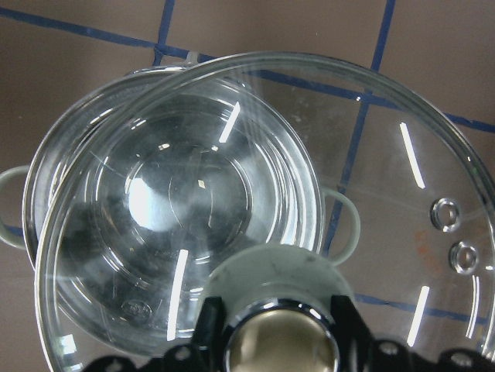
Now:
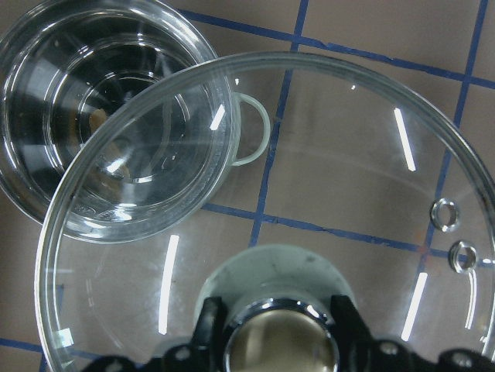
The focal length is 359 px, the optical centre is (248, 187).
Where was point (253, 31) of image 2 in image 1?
[319, 88]
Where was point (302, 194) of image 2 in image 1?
[364, 266]
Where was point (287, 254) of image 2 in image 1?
moved
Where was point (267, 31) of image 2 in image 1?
[334, 89]
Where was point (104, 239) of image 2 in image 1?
hidden
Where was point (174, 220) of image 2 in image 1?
hidden
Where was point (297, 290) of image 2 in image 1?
moved
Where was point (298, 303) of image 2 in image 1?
moved
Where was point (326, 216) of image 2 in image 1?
[390, 289]
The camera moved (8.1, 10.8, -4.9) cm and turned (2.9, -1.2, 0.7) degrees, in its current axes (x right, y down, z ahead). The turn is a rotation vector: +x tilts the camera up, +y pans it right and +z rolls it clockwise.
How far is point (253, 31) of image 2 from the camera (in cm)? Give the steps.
Same point in image 1: (319, 88)
Lens distortion: small
Without the rotation = (319, 88) rotated by (-2.9, 1.2, -0.7) degrees = (325, 106)
Shift in y = 106 - 31 = 75 px
Pixels from centre = 106 - 187 = -81 px
Depth = (focal length * move down - pixels from centre * move ahead) / shift = (359 * 10.8 - (-81) * (-4.9)) / 75 = (3877.2 - 396.9) / 75 = 3480.3 / 75 = 46.4 cm
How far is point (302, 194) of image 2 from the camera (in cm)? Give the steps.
Same point in image 1: (364, 266)
Lens distortion: small
Without the rotation = (364, 266) rotated by (-2.9, 1.2, -0.7) degrees = (375, 284)
Shift in y = 284 - 194 = 90 px
Pixels from centre = 284 - 187 = 97 px
Depth = (focal length * move down - pixels from centre * move ahead) / shift = (359 * 10.8 - 97 * (-4.9)) / 90 = (3877.2 - (-475.3)) / 90 = 4352.5 / 90 = 48.4 cm
